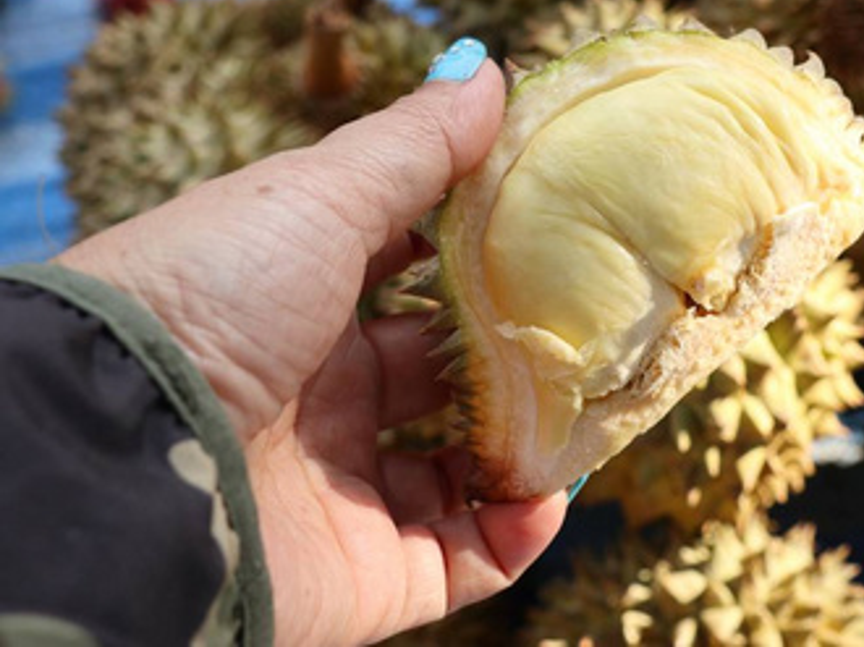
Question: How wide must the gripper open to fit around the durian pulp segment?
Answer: around 8.1 centimetres

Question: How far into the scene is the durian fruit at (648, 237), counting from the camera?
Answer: around 53.3 centimetres

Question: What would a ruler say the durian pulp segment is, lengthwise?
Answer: around 13.0 centimetres

